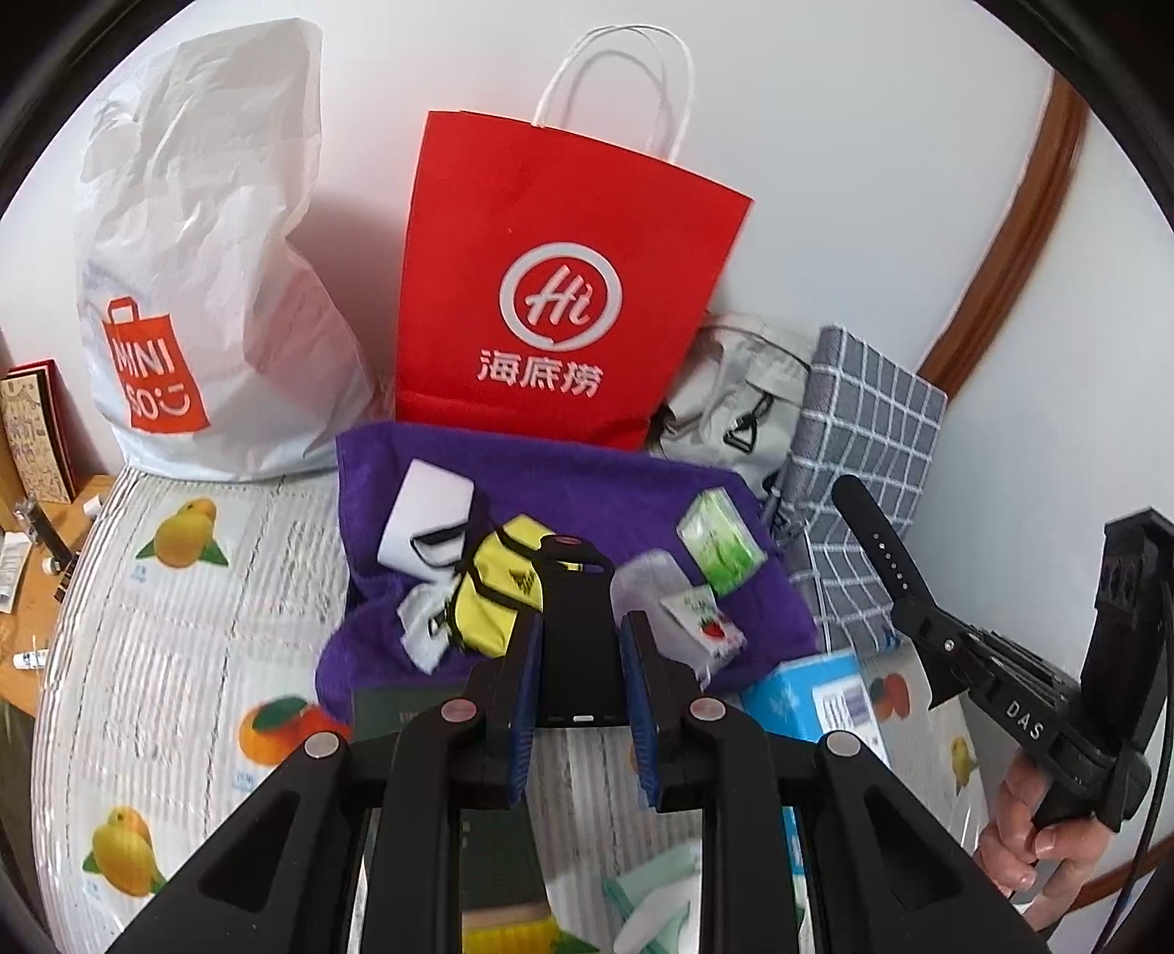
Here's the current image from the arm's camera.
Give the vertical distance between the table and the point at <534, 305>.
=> It's 14.2 cm up.
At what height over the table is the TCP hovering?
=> I'd estimate 15.9 cm.
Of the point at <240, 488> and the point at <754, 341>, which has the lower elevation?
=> It's the point at <240, 488>.
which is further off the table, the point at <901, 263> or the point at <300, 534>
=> It's the point at <901, 263>.
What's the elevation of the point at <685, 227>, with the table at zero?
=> It's 22.8 cm up.
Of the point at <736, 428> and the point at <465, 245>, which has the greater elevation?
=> It's the point at <465, 245>.
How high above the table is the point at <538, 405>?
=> Its height is 5.6 cm.
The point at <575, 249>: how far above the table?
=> It's 19.0 cm up.
